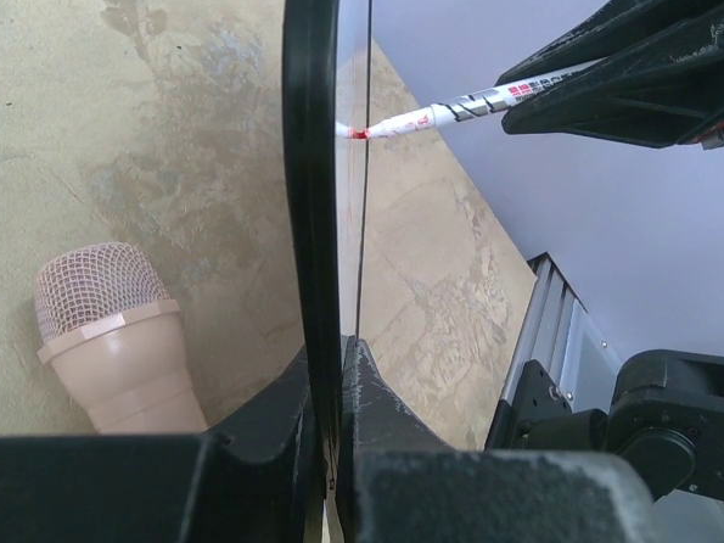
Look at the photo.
### What is the Euclidean distance between point (79, 458) and point (460, 43), in cm? Just the number.
55.5

### Depth estimate for point (711, 196), please. Report lengths in cm. Just the number.
48.9

### How do point (7, 378) and point (500, 269) compare, which is closer to the camera?
point (7, 378)

### How far away from the viewer does point (460, 43) sit, in cm? Just the number.
51.1

### What is the depth value of point (79, 458), in cm? Just the number.
4.0

### Can you tell how far point (90, 112) is from the camera, in cm? Just the number.
23.8

